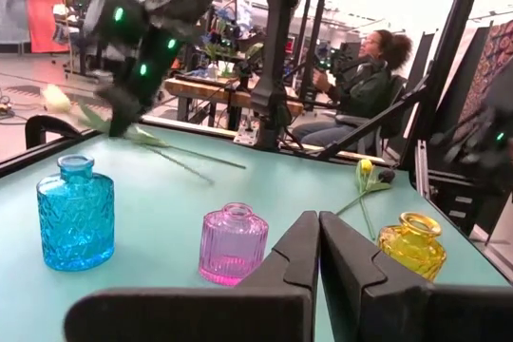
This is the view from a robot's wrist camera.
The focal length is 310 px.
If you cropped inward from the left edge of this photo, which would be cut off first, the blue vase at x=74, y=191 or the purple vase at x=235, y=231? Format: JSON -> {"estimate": "the blue vase"}
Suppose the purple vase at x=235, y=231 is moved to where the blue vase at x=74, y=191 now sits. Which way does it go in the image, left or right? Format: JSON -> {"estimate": "left"}
